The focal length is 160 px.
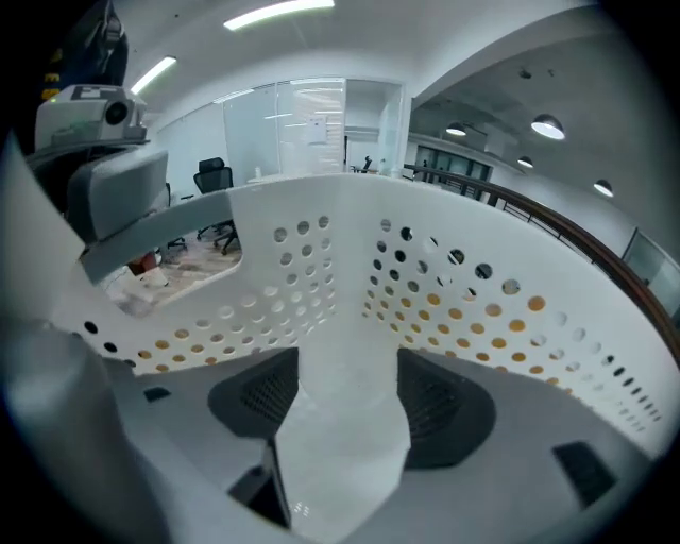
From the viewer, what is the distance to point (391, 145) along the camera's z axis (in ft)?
7.876

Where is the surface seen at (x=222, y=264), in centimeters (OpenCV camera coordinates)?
(-145.5, -7.6, 157.1)

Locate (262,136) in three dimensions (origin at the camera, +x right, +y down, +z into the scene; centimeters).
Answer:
(-143.1, -225.4, 202.3)

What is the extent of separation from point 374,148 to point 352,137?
59.9 cm

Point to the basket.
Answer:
(478,296)

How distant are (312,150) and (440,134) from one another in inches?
139.98

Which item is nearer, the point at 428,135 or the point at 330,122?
the point at 330,122

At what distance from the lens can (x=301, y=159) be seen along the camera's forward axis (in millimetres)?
2309

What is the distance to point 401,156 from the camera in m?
2.237

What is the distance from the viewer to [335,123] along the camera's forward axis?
1996 millimetres

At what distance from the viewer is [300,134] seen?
2063 millimetres

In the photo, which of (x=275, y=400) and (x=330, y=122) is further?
(x=330, y=122)

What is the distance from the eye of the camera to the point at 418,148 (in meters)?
3.750

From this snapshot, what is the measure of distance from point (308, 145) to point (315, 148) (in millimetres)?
120

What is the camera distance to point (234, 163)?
87.55 inches

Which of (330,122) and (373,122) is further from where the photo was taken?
(373,122)

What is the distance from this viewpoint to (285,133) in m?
2.031

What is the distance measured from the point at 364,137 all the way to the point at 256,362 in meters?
4.474
